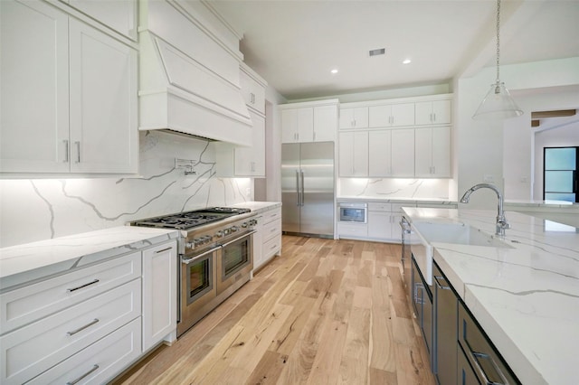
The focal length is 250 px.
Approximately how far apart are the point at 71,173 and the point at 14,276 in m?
0.70

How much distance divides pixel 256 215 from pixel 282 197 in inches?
87.2

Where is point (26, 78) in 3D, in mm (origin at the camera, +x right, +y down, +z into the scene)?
(-1403, -611, 1351)

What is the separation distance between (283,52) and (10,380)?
4046 mm

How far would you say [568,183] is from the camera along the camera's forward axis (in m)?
7.00

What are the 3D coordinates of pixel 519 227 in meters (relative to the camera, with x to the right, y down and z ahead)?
(1.70, 0.26, 1.87)

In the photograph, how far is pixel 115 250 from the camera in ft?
4.85

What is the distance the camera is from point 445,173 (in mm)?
4723

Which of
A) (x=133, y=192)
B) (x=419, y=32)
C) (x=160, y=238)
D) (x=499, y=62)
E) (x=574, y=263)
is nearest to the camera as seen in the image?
(x=574, y=263)

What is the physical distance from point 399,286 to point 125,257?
9.29ft

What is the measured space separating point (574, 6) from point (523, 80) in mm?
1440

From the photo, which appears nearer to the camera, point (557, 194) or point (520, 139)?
point (520, 139)

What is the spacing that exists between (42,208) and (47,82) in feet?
2.59

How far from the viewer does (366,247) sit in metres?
4.69

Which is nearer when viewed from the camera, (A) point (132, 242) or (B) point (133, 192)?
(A) point (132, 242)

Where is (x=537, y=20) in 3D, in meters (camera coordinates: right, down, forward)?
(2.84, -1.97, 2.90)

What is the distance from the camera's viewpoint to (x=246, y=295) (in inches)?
109

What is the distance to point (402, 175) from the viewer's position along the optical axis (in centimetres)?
497

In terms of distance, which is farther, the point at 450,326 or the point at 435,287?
the point at 435,287

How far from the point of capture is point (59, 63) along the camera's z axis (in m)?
1.48

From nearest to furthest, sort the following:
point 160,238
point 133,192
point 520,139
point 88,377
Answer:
point 88,377, point 160,238, point 133,192, point 520,139

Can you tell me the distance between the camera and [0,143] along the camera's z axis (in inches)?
49.4

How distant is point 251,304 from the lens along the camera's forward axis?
2.59 m
